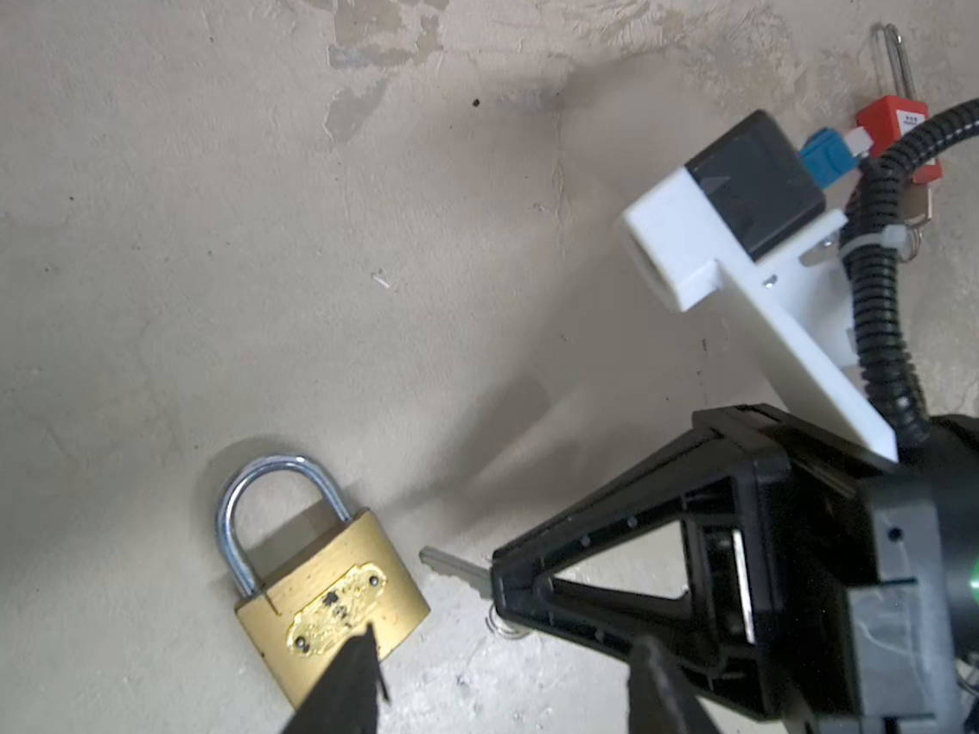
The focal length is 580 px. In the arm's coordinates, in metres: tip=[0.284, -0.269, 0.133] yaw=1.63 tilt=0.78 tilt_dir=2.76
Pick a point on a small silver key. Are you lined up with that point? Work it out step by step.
Small silver key: at (448, 562)
Going straight down, the gripper lands at: (373, 582)
Gap right in the image ≈ 0.027 m
Gap up in the image ≈ 0.004 m
Image right, in the arm's axes = (cos(yaw), sin(yaw)) = (cos(1.63), sin(1.63)) = (-0.059, 0.998)
Image up, in the arm's axes = (-sin(yaw), cos(yaw)) = (-0.998, -0.059)
Move = gap right · image right + gap up · image up = 0.027 · (-0.059, 0.998) + 0.004 · (-0.998, -0.059) = (-0.006, 0.027) m
New position = tip + move = (0.284, -0.269) + (-0.006, 0.027) = (0.278, -0.242) m
Distance to move = √((-0.006)² + 0.027²) = 0.028 m
Lined up (within 0.02 m)? 0.028 ≥ 0.02, so no
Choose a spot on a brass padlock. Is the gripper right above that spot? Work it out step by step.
Brass padlock: at (337, 602)
Going straight down, the gripper lands at: (373, 582)
Gap right in the image ≈ -0.011 m
Gap up in the image ≈ -0.004 m
Image right, in the arm's axes = (cos(yaw), sin(yaw)) = (cos(1.63), sin(1.63)) = (-0.059, 0.998)
Image up, in the arm's axes = (-sin(yaw), cos(yaw)) = (-0.998, -0.059)
Move = gap right · image right + gap up · image up = -0.011 · (-0.059, 0.998) + (-0.004) · (-0.998, -0.059) = (0.005, -0.011) m
New position = tip + move = (0.284, -0.269) + (0.005, -0.011) = (0.289, -0.280) m
Distance to move = √(0.005² + (-0.011)²) = 0.012 m
Lined up (within 0.02 m)? 0.012 < 0.02, so yes
